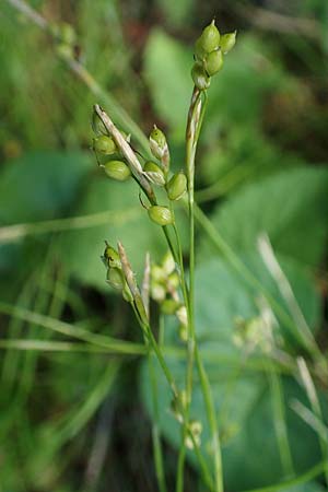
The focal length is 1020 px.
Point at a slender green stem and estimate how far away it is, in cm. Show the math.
Location: (280, 421)
Opposite edges: (269, 359), (289, 477)
Size in pixels = √((289 - 269)² + (477 - 359)²) = 120 px
Actual size ≈ 2.4 cm
Distance = focal length × actual size / size in pixels = 1020 × 2.4 / 120 = 20.4 cm
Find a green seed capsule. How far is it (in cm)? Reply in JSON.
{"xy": [157, 142], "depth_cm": 13.1}
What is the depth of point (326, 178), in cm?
23.2
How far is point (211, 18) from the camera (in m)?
0.282
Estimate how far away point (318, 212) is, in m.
0.233
